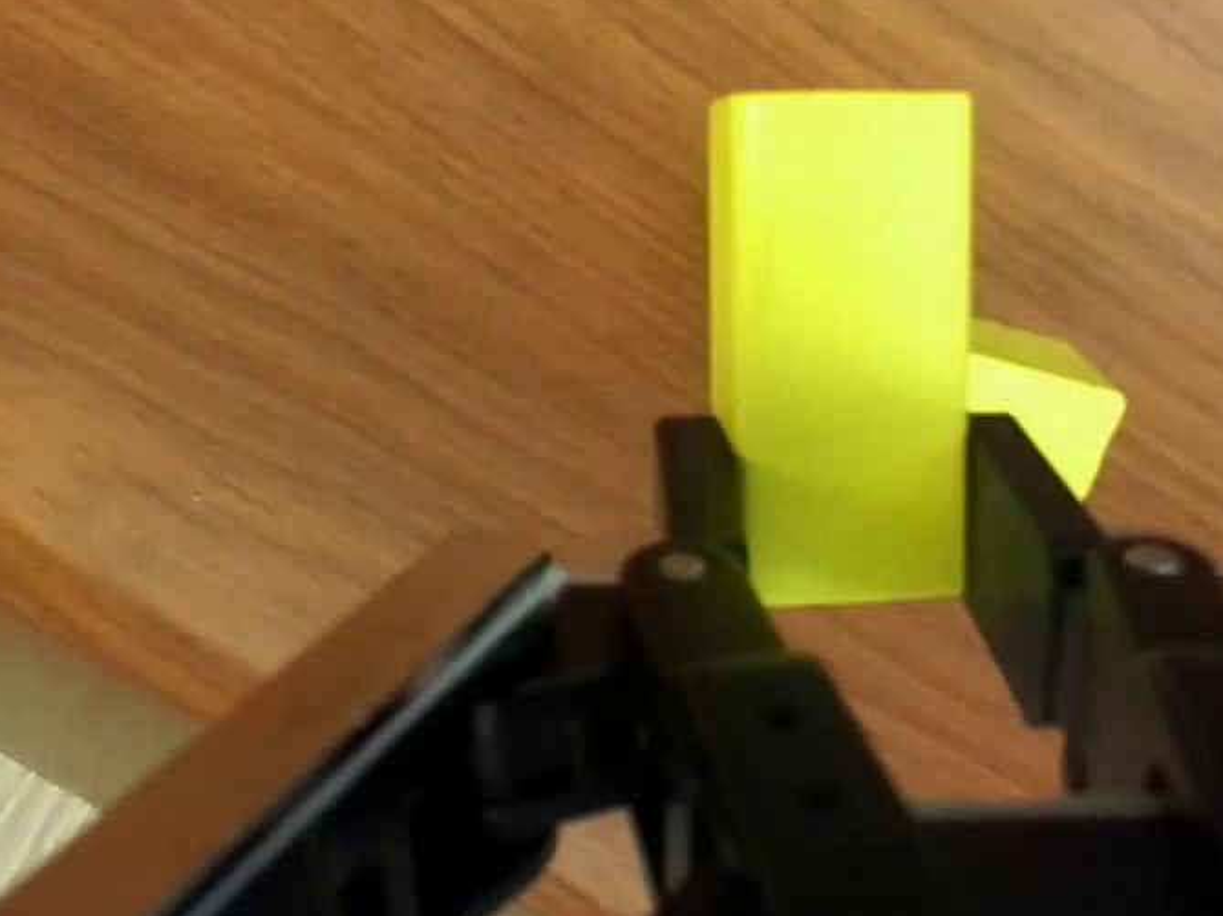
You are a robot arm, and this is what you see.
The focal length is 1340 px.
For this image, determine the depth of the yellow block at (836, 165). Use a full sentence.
The camera sees the yellow block at (836, 165) at a depth of 15.1 cm.

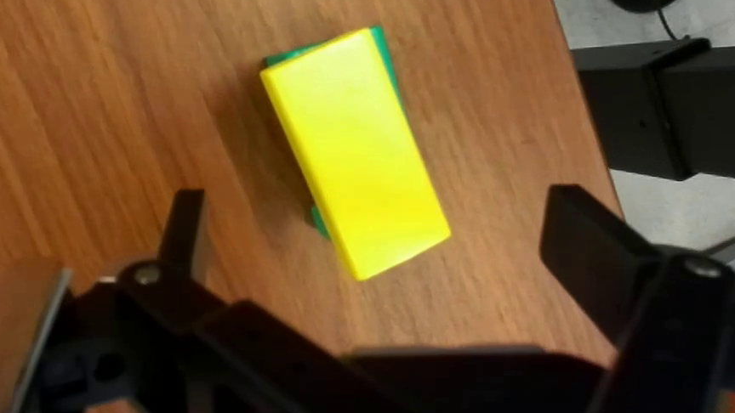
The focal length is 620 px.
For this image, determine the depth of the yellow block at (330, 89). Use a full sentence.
The camera sees the yellow block at (330, 89) at a depth of 15.3 cm.

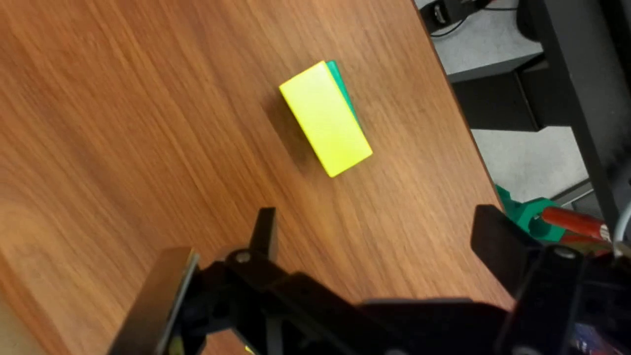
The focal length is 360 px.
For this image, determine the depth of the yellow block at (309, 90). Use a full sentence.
The camera sees the yellow block at (309, 90) at a depth of 19.7 cm.

